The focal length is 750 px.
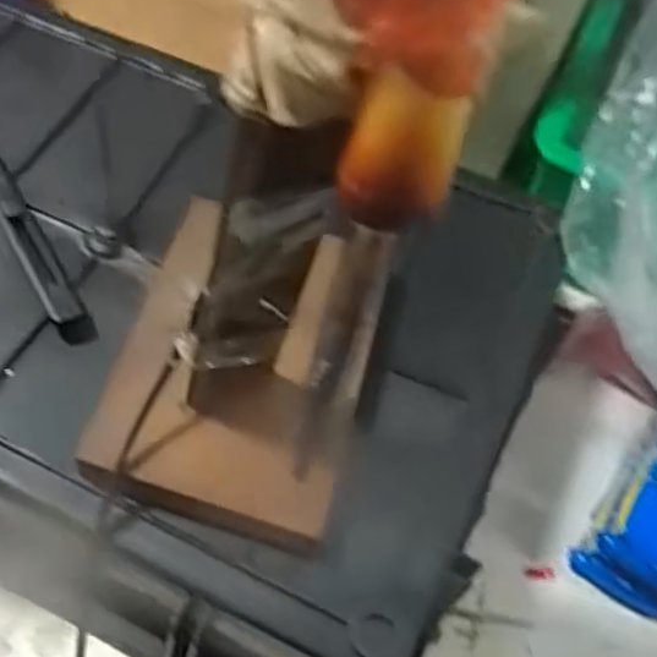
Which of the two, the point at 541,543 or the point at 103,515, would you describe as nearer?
the point at 103,515

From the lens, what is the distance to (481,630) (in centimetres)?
37.6

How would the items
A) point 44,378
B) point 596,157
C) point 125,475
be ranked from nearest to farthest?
1. point 125,475
2. point 44,378
3. point 596,157

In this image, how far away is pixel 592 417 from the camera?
18.22 inches

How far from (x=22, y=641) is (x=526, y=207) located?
0.333 meters

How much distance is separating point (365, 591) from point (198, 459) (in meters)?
0.083

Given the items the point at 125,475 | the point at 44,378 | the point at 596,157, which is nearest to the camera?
the point at 125,475

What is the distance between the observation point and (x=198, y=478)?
0.287 metres

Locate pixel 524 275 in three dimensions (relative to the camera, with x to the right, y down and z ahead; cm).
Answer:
(9.2, -2.2, 40.1)

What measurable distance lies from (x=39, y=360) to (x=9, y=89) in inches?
6.78

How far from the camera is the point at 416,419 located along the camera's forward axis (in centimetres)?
34.4

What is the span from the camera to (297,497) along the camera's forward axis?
0.291 meters

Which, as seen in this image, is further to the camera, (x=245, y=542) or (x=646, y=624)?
(x=646, y=624)

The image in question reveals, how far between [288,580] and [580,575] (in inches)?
7.56

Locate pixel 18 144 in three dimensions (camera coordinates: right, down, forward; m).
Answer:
(-0.167, -0.098, 0.404)

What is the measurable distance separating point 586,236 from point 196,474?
0.201 metres

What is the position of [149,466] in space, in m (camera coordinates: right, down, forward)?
(-0.070, 0.054, 0.283)

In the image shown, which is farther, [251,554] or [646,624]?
[646,624]

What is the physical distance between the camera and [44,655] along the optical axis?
32.3 cm

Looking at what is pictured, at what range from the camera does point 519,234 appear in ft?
1.357

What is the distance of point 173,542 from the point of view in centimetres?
28.3

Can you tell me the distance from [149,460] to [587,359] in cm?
29.2

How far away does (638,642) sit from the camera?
38.9 cm
